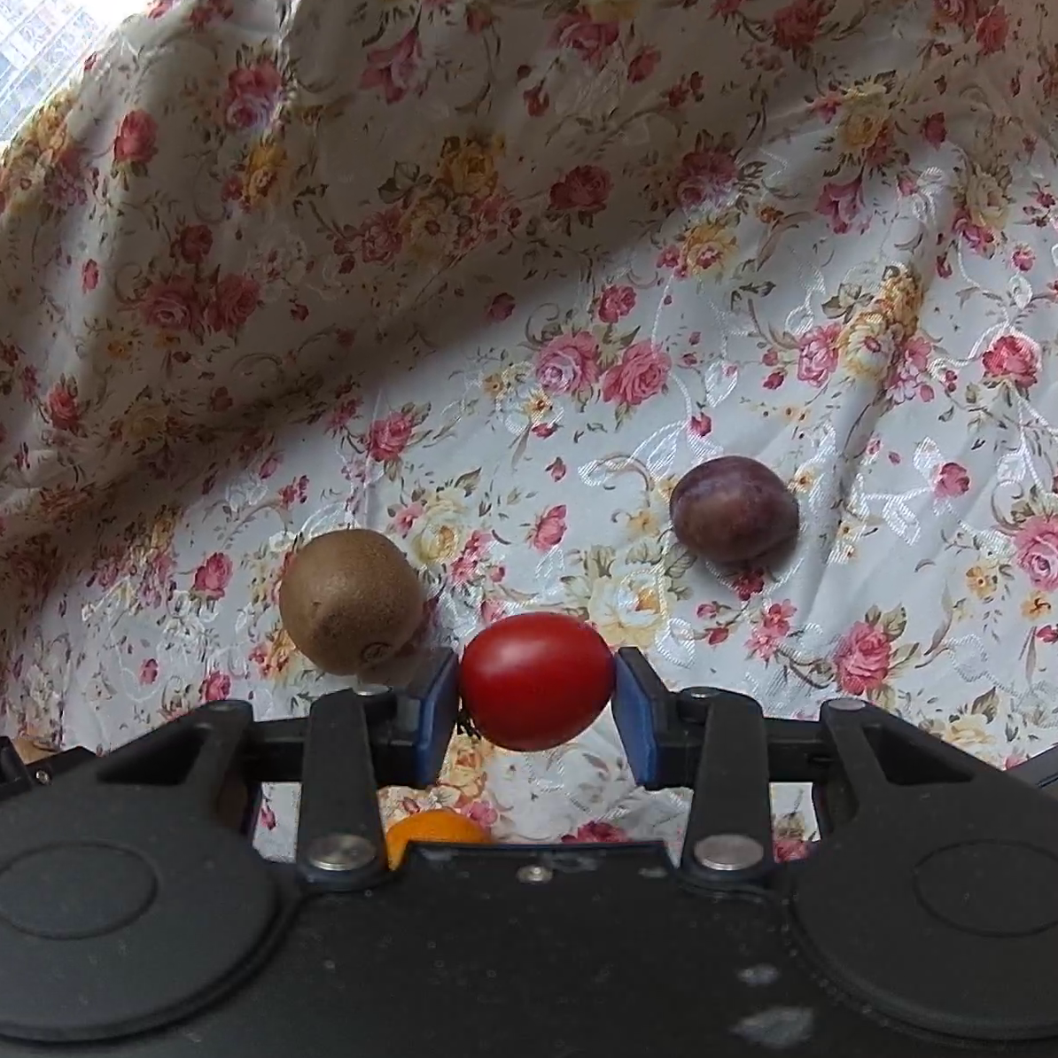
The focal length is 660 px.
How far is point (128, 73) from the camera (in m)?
0.18
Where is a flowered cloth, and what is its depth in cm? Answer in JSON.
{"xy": [256, 275], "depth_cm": 24.3}
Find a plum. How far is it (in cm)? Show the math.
Pixel: (733, 511)
Opposite edges: (695, 555), (776, 474)
Size in the image = sqrt((776 - 695)**2 + (555 - 474)**2) = 115 px
Actual size ~ 3.7 cm
Distance = focal length * actual size / size in the image = 660 * 3.7 / 115 = 21.2 cm
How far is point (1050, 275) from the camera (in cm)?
21.3
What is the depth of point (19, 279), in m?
0.23
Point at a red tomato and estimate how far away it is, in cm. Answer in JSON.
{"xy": [535, 680], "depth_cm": 12.2}
